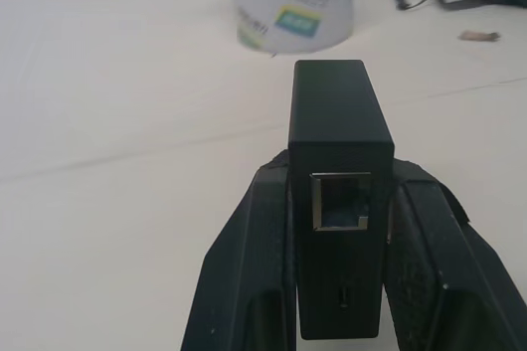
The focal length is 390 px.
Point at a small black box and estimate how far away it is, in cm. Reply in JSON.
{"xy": [341, 143], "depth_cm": 7.4}
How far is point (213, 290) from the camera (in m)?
0.060
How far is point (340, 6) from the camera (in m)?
0.290
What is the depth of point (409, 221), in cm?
6.8
